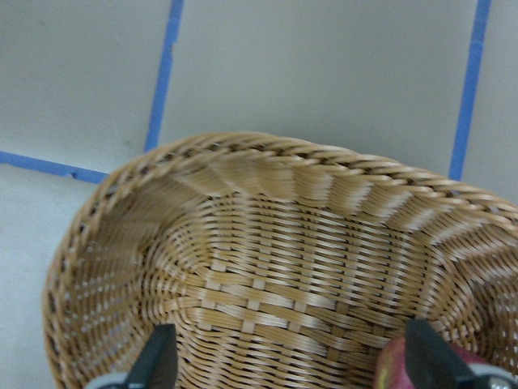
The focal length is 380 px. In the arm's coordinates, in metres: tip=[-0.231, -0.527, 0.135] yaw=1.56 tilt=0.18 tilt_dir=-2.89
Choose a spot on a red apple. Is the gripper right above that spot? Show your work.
Red apple: at (391, 376)
Where the gripper would land: (285, 282)
Error right in the picture ≈ 0.064 m
Error up in the picture ≈ -0.050 m
Picture right, in the arm's axes = (cos(yaw), sin(yaw)) = (cos(1.56), sin(1.56)) = (0.011, 1.000)
Picture up, in the arm's axes = (-sin(yaw), cos(yaw)) = (-1.000, 0.011)
Move = error right · picture right + error up · picture up = 0.064 · (0.011, 1.000) + (-0.050) · (-1.000, 0.011) = (0.051, 0.063) m
Goal = tip + move = (-0.231, -0.527) + (0.051, 0.063) = (-0.180, -0.464) m
Distance to move = √(0.051² + 0.063²) = 0.081 m
Lined up (within 0.02 m)? 0.081 ≥ 0.02, so no
